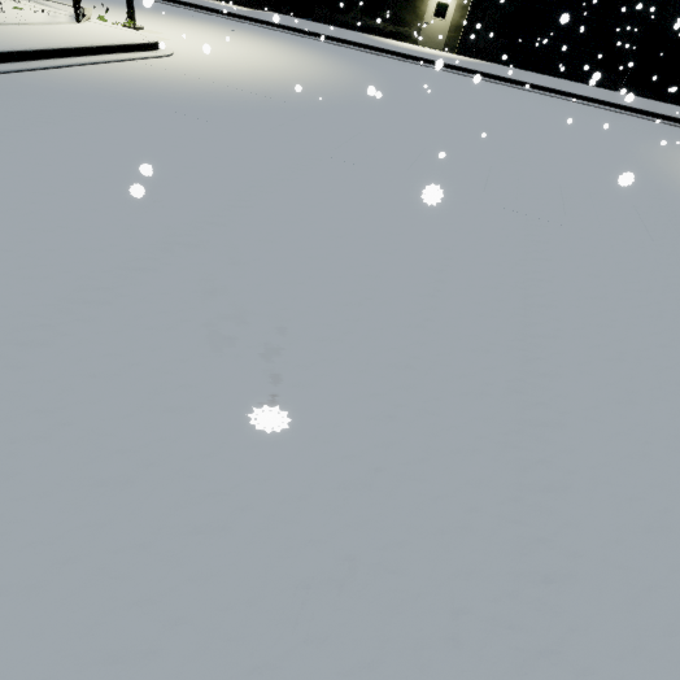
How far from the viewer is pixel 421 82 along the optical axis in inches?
648

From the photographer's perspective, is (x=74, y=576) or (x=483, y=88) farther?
(x=483, y=88)

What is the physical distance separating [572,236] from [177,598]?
7.10 meters

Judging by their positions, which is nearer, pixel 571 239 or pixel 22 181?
pixel 22 181

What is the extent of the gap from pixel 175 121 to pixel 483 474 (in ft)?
26.1

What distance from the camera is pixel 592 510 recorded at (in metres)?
2.82

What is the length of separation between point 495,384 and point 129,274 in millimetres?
3459

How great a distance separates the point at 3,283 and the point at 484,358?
168 inches

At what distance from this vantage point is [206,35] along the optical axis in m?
16.4

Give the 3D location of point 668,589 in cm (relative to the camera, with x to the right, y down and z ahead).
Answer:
(192, 147, 249)

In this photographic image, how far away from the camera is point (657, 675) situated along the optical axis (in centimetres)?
211

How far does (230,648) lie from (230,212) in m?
4.65

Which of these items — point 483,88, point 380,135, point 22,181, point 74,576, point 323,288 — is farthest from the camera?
point 483,88

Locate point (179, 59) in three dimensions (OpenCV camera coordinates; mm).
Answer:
(-4602, -7948, 12101)

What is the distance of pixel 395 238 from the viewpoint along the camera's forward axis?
5549 mm

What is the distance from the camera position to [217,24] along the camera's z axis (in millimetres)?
19697

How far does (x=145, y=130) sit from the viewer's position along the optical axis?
23.0ft

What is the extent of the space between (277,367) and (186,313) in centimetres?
100

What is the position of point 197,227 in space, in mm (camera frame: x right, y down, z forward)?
(-1646, -1278, 4767)

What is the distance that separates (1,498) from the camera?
2.07m

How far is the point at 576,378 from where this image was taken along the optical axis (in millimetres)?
3925

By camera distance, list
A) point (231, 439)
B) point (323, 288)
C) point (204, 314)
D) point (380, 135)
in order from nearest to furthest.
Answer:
point (231, 439)
point (204, 314)
point (323, 288)
point (380, 135)
